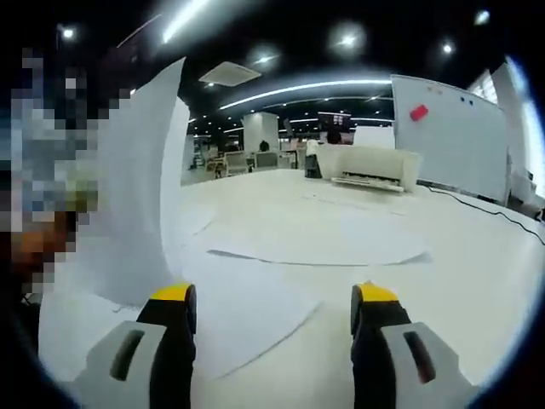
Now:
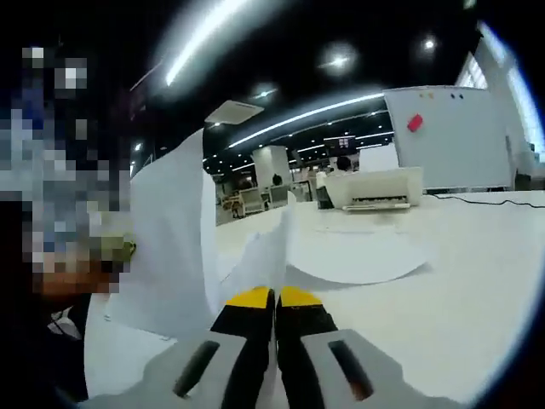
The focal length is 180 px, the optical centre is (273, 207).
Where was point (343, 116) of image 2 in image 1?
[342, 94]
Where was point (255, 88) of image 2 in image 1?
[255, 52]
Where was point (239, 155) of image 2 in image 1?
[229, 118]
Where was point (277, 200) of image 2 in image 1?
[261, 166]
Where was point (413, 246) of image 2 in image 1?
[409, 231]
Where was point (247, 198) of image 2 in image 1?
[231, 160]
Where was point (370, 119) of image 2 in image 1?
[368, 103]
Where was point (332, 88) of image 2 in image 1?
[336, 65]
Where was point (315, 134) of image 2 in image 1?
[310, 107]
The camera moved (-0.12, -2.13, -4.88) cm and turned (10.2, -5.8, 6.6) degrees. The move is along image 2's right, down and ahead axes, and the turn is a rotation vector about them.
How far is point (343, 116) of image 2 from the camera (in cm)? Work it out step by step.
Same point in image 1: (342, 94)
Lens distortion: too large to triangulate
Estimated depth ≈ 453.3 cm
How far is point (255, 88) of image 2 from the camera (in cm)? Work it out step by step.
Same point in image 1: (255, 52)
Lens distortion: too large to triangulate
Estimated depth ≈ 276.8 cm
